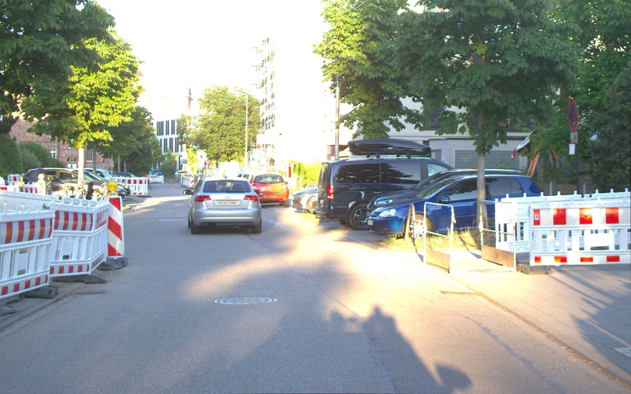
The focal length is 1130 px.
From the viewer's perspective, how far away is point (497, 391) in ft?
27.1

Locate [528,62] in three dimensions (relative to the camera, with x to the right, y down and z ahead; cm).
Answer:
(418, -253, 2189)

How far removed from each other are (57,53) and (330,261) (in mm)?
6335

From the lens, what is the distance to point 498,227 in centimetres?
2374

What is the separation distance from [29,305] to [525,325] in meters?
5.78

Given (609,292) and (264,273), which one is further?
(264,273)

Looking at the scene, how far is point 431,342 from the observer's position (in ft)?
34.7

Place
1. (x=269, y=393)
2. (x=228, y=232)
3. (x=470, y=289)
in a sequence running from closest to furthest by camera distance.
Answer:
(x=269, y=393) → (x=470, y=289) → (x=228, y=232)

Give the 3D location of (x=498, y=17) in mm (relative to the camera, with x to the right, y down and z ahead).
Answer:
(3669, -3451, 22334)

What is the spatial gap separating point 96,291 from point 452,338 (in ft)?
20.6

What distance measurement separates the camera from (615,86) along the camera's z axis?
28.4 metres

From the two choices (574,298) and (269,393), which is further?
(574,298)

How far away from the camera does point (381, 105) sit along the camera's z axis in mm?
35283

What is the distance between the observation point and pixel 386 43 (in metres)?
34.6

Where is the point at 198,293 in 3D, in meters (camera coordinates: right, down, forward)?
(-1.52, 1.31, 14.83)

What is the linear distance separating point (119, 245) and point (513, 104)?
8586mm

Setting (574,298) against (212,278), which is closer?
(574,298)

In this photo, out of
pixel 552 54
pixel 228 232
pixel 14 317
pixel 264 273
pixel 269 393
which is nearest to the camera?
pixel 269 393

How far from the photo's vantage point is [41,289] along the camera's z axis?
46.1 feet

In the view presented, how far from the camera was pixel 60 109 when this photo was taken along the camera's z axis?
146 feet

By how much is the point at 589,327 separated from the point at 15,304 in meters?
6.43

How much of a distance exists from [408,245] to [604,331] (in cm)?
1183

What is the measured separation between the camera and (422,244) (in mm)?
23085
